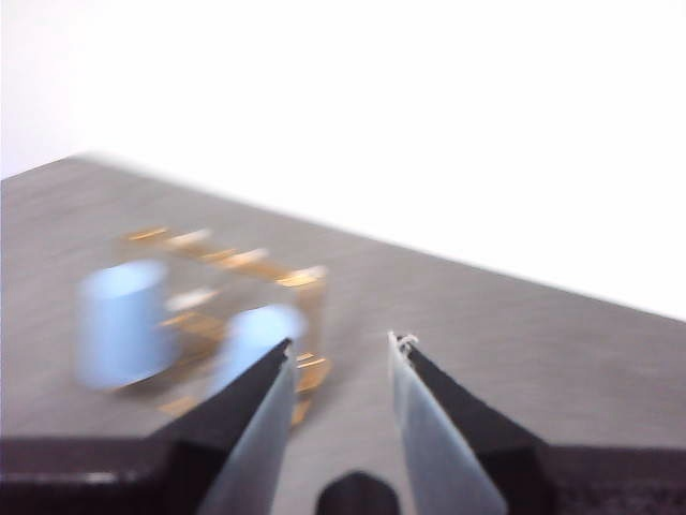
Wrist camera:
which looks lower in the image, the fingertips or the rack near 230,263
In the image, the fingertips appear lower than the rack near 230,263.
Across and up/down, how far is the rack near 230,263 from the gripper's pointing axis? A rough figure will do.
It's 13 centimetres to the left and 12 centimetres down in the gripper's frame.
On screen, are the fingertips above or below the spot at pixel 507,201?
In the 2D image, the fingertips are below the spot at pixel 507,201.
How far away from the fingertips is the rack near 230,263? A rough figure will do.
40 centimetres away.
